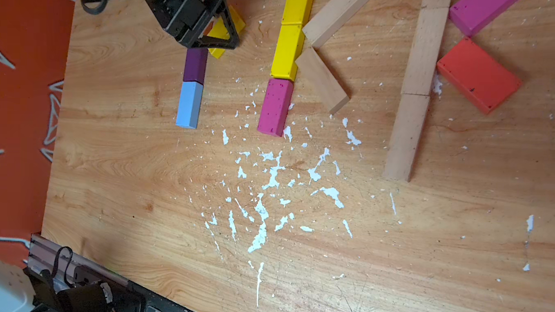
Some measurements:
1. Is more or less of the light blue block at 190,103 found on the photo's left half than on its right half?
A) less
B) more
B
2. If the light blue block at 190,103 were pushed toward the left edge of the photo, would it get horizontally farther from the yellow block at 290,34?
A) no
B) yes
B
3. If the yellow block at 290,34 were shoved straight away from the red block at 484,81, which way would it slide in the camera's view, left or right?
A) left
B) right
A
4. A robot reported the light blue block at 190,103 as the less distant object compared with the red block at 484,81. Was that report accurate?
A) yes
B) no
B
